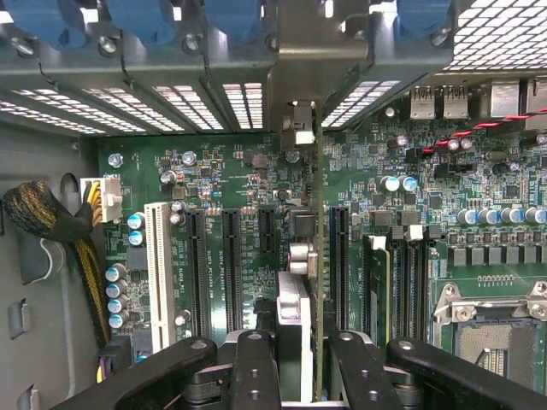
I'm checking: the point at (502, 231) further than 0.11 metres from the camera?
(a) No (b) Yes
b
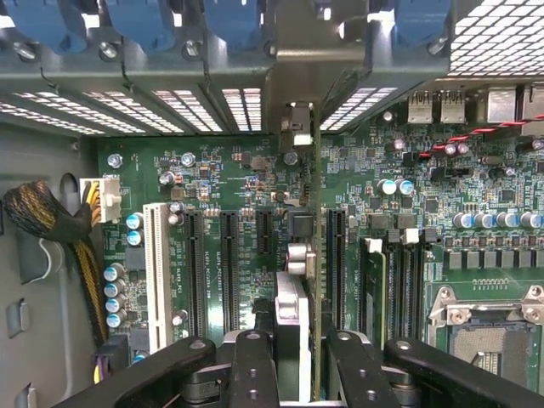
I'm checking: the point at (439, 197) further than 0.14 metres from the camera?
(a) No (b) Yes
b
